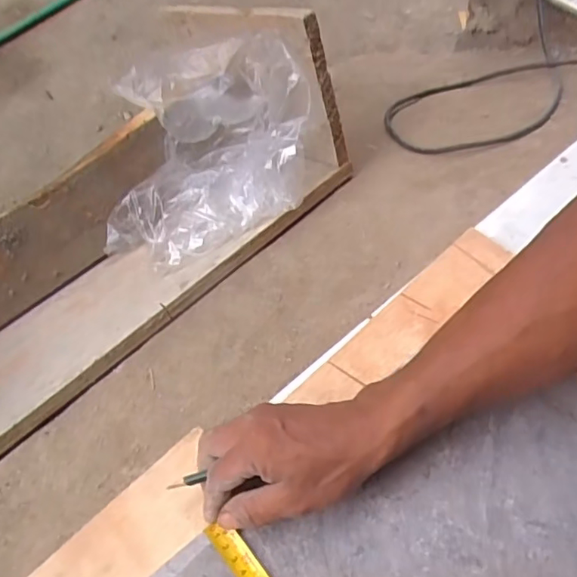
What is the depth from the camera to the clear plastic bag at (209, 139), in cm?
61.4
